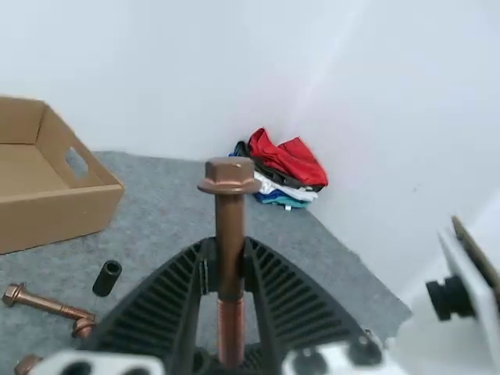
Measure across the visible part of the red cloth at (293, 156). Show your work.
Actual size ~ 18.0 cm
Edges: (250, 136), (323, 171)
Size in the image = sqrt((323 - 250)**2 + (171 - 136)**2) = 81 px
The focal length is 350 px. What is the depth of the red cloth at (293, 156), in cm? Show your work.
Depth = focal length * actual size / size in the image = 350 * 18.0 / 81 = 77.8 cm
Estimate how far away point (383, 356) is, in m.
0.076
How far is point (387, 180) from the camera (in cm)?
70.2
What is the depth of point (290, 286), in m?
0.103
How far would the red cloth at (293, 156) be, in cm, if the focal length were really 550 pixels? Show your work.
Depth = focal length * actual size / size in the image = 550 * 18.0 / 81 = 122.2 cm
